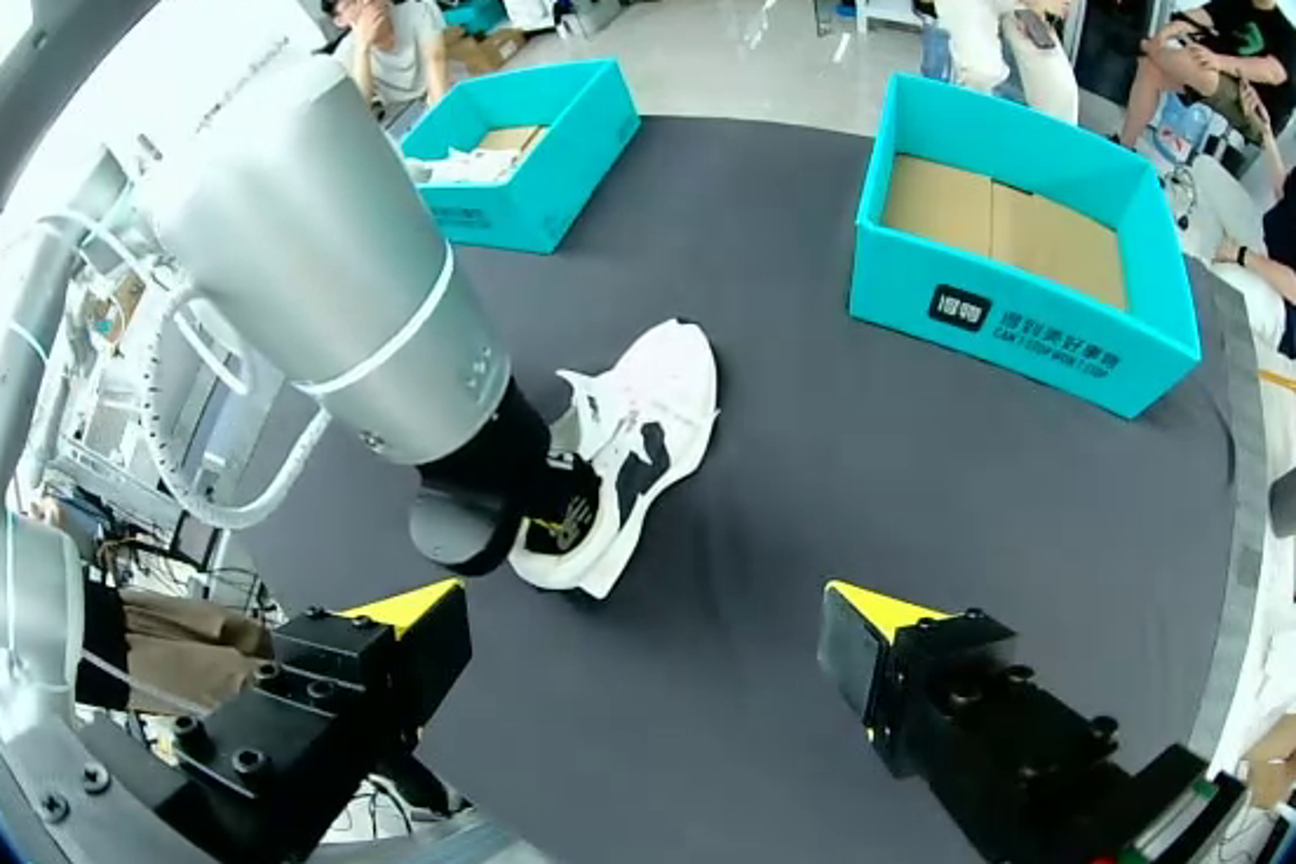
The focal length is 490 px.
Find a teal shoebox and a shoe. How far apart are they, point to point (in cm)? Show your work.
Teal shoebox: at (581, 104), depth ~ 58.3 cm
Shoe: at (639, 421), depth ~ 45.1 cm
Gap across the image ~ 44.0 cm
Depth gap = 58.3 - 45.1 = 13.2 cm
Distance = sqrt(gap across the image**2 + depth gap**2) = sqrt(44.0**2 + 13.2**2) = 45.9 cm
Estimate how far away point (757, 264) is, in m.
0.55
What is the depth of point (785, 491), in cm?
44.2
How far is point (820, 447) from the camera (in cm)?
44.7
